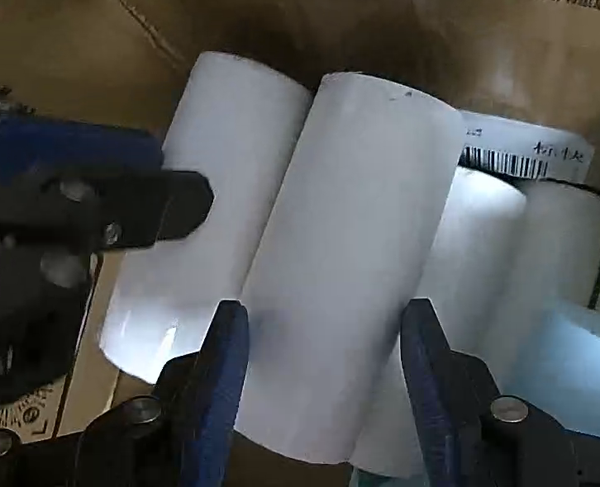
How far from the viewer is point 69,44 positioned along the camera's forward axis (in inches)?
5.78

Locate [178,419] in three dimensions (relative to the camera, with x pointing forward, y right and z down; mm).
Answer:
(81, -21, 30)

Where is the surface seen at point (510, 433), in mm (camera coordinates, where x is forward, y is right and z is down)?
(75, 34, 32)

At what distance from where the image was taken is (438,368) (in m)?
0.097

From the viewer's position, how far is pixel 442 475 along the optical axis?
0.254 feet

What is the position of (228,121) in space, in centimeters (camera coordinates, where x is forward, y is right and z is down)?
(13.9, -2.0, -3.4)

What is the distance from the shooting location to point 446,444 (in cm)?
8.0

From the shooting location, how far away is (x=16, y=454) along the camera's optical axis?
0.072 m

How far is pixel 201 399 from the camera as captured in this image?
86mm

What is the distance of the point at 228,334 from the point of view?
0.107 m

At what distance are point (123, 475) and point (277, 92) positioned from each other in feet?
0.358

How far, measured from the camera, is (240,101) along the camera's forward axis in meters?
0.139

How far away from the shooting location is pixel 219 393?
0.299ft
